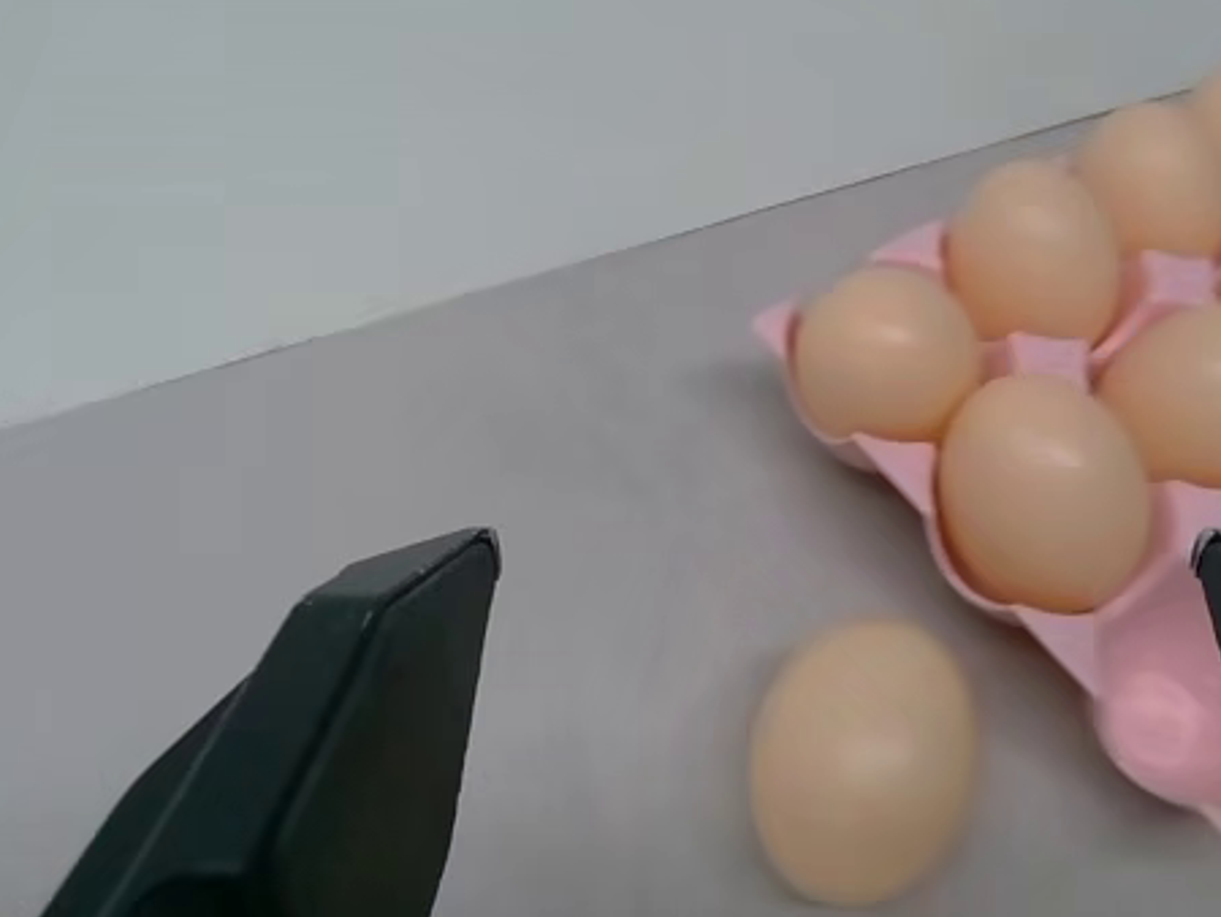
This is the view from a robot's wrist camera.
Q1. Quick check: width of the loose egg?
A1. Approx. 0.037 m

Q2. Quick one: depth of the loose egg?
A2. Approx. 0.164 m

